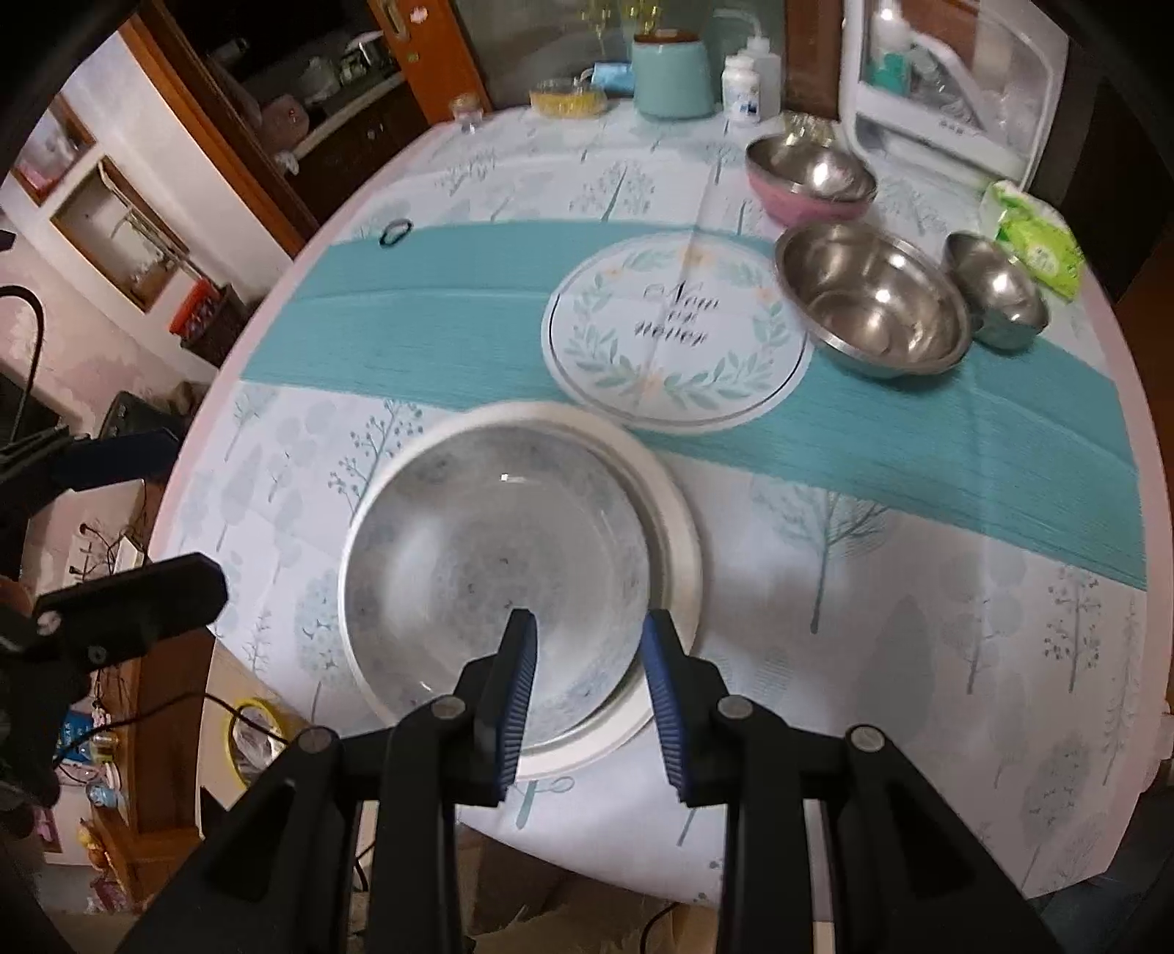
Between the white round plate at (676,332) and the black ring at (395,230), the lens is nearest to the white round plate.
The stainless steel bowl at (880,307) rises 4.8 centimeters from the table.
